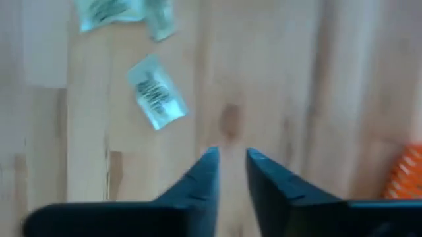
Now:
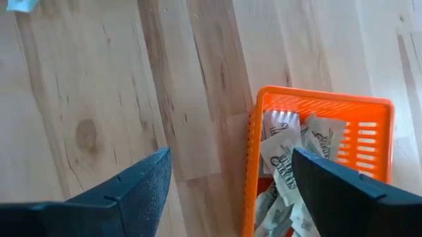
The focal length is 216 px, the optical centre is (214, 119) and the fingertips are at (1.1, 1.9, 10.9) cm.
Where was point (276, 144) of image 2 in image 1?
out of view
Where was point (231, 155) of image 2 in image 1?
[364, 186]
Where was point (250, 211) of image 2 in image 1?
out of view
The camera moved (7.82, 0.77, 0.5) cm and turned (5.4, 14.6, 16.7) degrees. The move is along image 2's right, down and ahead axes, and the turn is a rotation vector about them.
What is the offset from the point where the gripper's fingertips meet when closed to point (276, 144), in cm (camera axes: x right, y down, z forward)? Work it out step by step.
Match in image 1: out of view, so can't triangulate
Estimated depth: about 18.5 cm
Right of the camera = (x - centre x) * depth / focal length = (276 - 214) * 18.5 / 216 = 5.3 cm
Down from the camera = (y - centre y) * depth / focal length = (144 - 119) * 18.5 / 216 = 2.1 cm
Offset = (right, down, depth) - fingertips = (5.3, 2.1, 18.5) - (1.1, 1.9, 10.9) = (4.2, 0.2, 7.6) cm
Between the fingers? no
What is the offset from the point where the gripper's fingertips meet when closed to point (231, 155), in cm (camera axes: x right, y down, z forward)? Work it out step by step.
Match in image 1: (364, 186)
Lens distortion: small
Without the rotation = (364, 186) rotated by (-5.4, -14.6, -16.7) degrees = (310, 164)
Disparity in x = 310 - 231 = 79 px
Pixels from centre = 310 - 214 = 96 px
Depth = (focal length * move right - pixels from centre * move ahead) / disparity = (216 * 7.82 - 96 * 0.5) / 79 = (1689.12 - 48) / 79 = 1641.12 / 79 = 20.8 cm
Right of the camera = (x - centre x) * depth / focal length = (231 - 214) * 20.8 / 216 = 1.6 cm
Down from the camera = (y - centre y) * depth / focal length = (155 - 119) * 20.8 / 216 = 3.5 cm
Offset = (right, down, depth) - fingertips = (1.6, 3.5, 20.8) - (1.1, 1.9, 10.9) = (0.5, 1.6, 9.9) cm
Between the fingers? no
